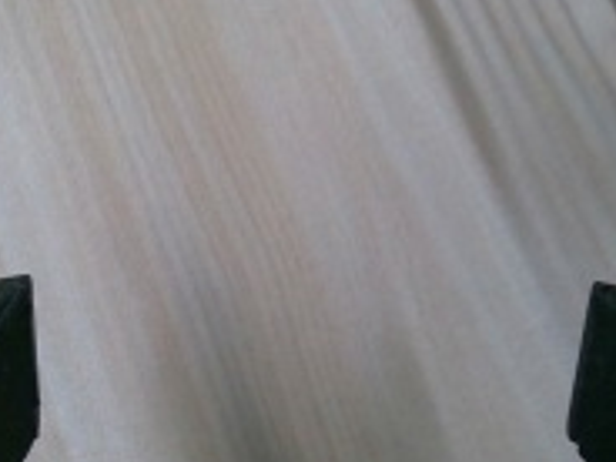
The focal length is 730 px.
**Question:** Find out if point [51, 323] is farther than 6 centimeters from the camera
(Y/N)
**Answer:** Y.

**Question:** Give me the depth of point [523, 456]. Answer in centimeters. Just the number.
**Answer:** 14.3

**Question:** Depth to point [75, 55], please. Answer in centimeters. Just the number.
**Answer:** 15.1

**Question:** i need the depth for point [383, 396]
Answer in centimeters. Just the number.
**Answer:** 14.3

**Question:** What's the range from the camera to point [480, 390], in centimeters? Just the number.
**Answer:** 14.4

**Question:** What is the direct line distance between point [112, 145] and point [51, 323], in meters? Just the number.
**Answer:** 0.038

